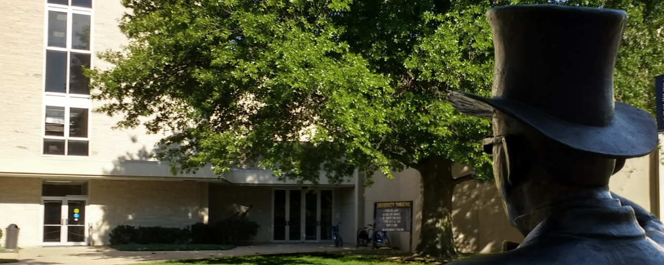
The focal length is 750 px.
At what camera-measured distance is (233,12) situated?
16.7 metres

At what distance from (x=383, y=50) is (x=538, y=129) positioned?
14881 millimetres

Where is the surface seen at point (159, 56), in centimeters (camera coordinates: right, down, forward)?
(-412, -181, 1781)

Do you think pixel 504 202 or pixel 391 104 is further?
pixel 391 104

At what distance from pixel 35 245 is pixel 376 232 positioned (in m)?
14.2

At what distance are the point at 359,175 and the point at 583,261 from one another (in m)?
32.9

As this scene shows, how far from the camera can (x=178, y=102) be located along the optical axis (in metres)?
20.3

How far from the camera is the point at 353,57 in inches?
613

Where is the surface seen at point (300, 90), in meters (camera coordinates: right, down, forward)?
(-0.66, -0.88, 15.75)

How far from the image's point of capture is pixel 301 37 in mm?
15455

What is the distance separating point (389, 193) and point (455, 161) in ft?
44.5

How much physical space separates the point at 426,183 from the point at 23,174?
682 inches

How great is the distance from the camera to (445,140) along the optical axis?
1618cm

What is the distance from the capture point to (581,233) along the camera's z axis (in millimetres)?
1645

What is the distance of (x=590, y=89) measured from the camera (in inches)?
68.7

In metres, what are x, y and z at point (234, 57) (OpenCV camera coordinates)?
(-2.06, -1.59, 15.78)

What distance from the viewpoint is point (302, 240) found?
37538 mm

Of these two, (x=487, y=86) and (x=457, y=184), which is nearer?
(x=487, y=86)

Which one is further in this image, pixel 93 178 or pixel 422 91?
pixel 93 178

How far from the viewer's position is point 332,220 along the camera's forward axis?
38211mm

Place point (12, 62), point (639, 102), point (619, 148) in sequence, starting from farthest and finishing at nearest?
point (12, 62), point (639, 102), point (619, 148)

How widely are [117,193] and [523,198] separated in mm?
31849

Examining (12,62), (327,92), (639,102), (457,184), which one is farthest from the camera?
(12,62)
